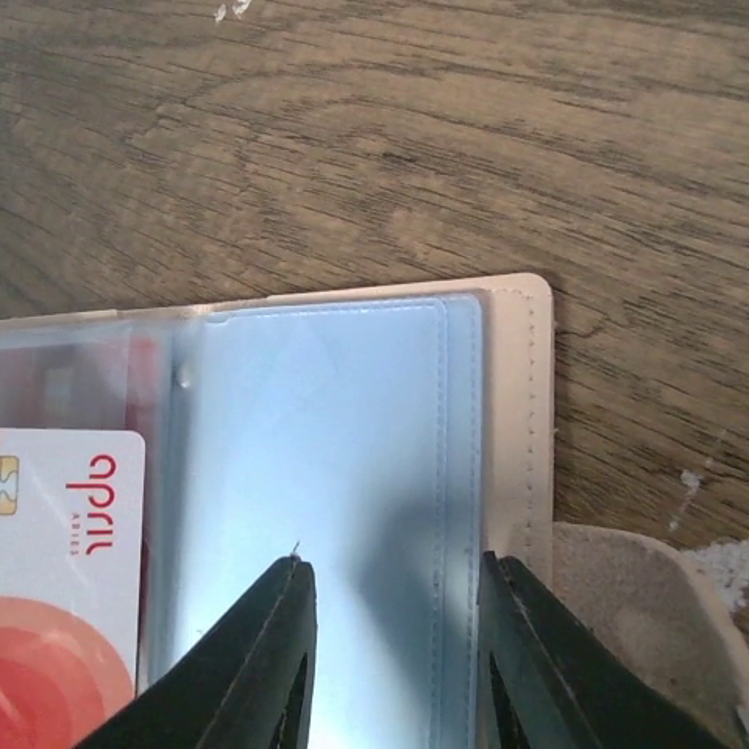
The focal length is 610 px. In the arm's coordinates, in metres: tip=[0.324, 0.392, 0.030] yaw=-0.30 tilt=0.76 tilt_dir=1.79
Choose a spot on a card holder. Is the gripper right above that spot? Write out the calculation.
Card holder: pixel (333, 436)
Where the gripper would land: (415, 588)
Error right in the image ≈ -0.017 m
Error up in the image ≈ 0.026 m
Image right, in the arm's axes = (cos(yaw), sin(yaw)) = (cos(-0.30), sin(-0.30)) = (0.955, -0.296)
Image up, in the arm's axes = (-sin(yaw), cos(yaw)) = (0.296, 0.955)
Move = error right * image right + error up * image up = -0.017 * (0.955, -0.296) + 0.026 * (0.296, 0.955) = (-0.009, 0.030) m
New position = tip + move = (0.324, 0.392) + (-0.009, 0.030) = (0.315, 0.422) m
Distance to move = sqrt((-0.009)^2 + 0.030^2) = 0.031 m
Lined up (within 0.02 m)? 0.031 >= 0.02, so no
